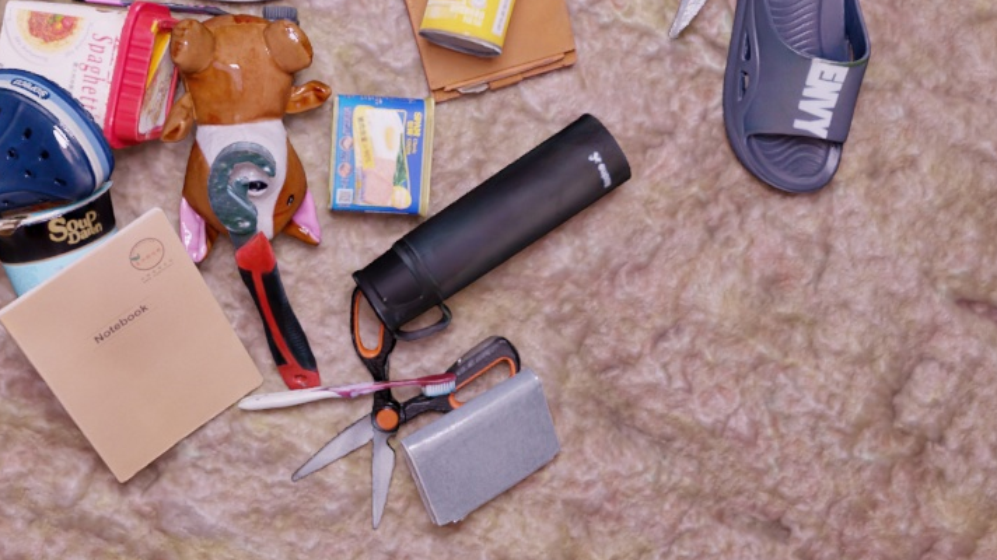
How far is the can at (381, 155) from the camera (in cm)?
107.5
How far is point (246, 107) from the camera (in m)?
0.970
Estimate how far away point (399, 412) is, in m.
1.108
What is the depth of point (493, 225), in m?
1.048
